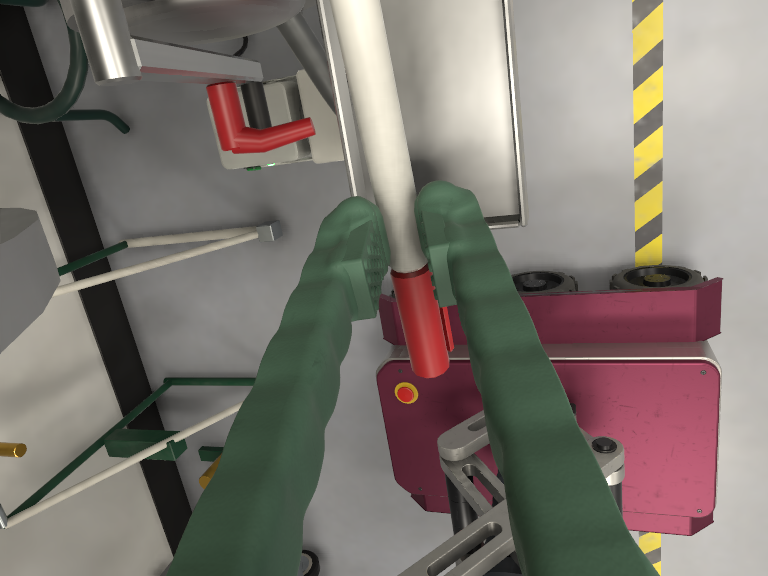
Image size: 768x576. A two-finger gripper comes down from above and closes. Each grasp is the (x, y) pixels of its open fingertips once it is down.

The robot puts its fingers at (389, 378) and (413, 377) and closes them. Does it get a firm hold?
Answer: No

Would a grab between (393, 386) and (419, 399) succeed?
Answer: Yes

